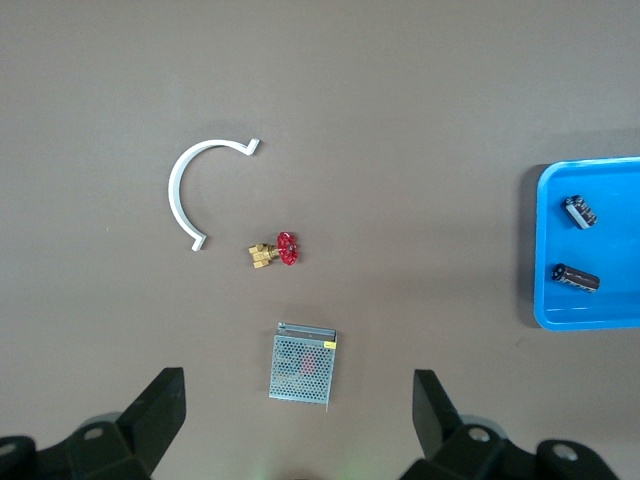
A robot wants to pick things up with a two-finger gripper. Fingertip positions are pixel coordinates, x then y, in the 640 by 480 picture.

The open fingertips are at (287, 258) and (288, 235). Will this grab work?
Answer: No

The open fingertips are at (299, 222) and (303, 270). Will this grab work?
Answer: No

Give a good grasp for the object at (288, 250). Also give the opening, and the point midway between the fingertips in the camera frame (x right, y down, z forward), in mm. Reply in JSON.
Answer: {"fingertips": [[275, 249], [301, 244]], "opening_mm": 43, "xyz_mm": [-55, 4, 614]}

